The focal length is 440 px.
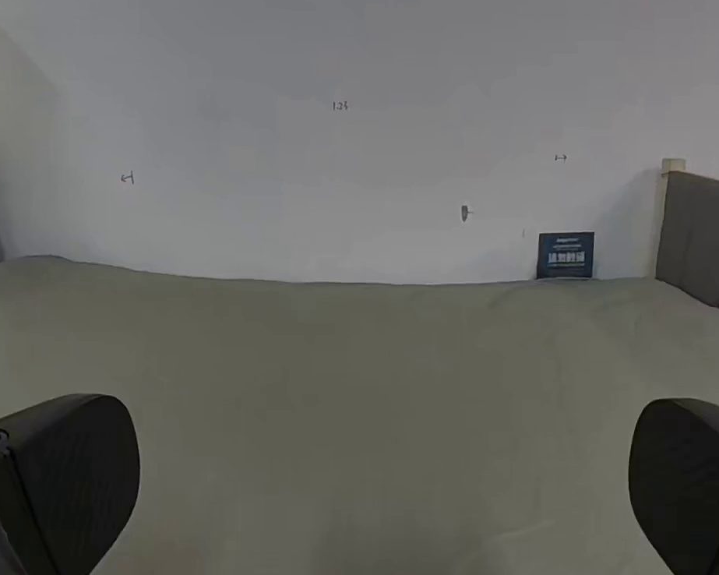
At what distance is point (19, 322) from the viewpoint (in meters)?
0.833

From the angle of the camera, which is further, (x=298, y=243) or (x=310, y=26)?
(x=298, y=243)

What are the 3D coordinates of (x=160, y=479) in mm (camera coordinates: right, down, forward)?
(-249, 254, 506)

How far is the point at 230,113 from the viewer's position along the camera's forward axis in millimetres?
1085

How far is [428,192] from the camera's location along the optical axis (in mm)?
1140

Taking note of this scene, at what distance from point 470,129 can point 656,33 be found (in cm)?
65.7

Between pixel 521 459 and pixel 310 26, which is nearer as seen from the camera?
pixel 521 459

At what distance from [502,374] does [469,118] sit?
676 millimetres

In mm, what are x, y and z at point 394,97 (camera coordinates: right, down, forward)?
(87, -481, 1053)

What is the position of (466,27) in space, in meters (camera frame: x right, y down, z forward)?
(0.274, -0.659, 0.974)

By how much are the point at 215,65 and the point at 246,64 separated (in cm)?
9.0

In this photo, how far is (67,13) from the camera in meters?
0.984

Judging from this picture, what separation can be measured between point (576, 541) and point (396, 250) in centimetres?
89.4

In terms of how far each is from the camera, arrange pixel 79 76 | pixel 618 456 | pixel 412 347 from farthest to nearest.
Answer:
pixel 79 76, pixel 412 347, pixel 618 456

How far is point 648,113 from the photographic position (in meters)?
1.020

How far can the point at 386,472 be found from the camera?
0.543 metres

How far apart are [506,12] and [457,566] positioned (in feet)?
3.861

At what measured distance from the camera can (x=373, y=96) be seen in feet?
3.460

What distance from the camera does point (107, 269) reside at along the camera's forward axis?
48.00 inches

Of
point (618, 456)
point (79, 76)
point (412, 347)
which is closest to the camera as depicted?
point (618, 456)

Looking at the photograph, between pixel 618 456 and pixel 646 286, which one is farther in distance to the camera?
pixel 646 286

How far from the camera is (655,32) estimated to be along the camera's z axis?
0.928 m

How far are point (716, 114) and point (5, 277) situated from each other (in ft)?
7.240
